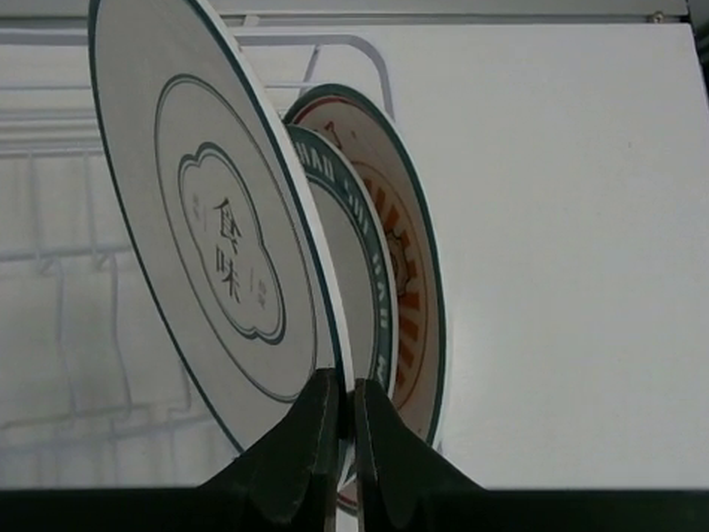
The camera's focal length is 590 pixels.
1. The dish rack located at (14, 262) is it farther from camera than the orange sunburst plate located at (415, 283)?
Yes.
